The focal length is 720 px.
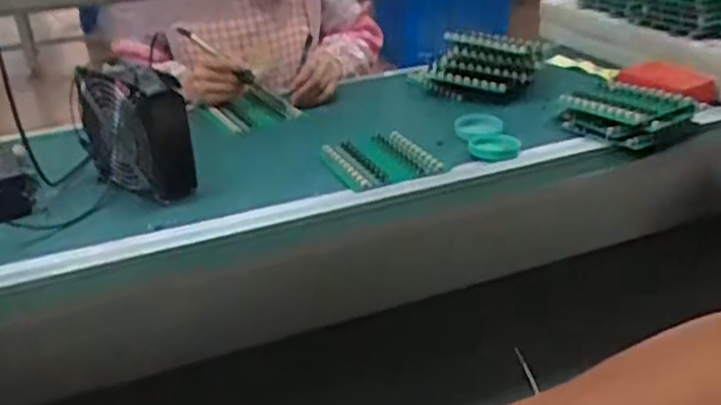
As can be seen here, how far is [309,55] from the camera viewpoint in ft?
3.74

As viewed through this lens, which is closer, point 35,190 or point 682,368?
point 682,368

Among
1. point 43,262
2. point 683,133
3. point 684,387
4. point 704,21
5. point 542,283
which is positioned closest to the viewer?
point 684,387

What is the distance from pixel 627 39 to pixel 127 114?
2.828 ft

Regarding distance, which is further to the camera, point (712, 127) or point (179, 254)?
point (712, 127)

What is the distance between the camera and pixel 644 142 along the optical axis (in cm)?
97.1

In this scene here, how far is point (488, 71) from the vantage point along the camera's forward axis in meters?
1.15

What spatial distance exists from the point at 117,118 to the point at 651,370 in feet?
2.26

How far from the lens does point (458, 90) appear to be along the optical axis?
1.17m

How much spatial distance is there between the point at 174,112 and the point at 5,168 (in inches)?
8.75

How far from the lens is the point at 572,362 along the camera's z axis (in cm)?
59.8

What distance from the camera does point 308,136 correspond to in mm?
1040

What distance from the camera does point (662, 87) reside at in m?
1.01

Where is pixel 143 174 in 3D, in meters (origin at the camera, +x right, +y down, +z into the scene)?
(-0.264, -0.034, 0.873)

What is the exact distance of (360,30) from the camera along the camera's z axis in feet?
4.53

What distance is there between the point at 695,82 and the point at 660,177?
1.129ft

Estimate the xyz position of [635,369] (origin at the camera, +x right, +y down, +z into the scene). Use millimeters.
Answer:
(138, 84, 359)

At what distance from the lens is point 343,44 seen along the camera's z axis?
130.8cm

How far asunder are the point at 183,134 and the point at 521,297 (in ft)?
1.47

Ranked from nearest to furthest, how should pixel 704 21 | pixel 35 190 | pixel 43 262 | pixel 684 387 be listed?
pixel 684 387, pixel 43 262, pixel 35 190, pixel 704 21

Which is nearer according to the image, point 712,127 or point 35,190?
point 35,190

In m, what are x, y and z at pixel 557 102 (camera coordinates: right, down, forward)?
(0.295, -0.150, 1.075)

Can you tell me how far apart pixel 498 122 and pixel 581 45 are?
15.66 inches
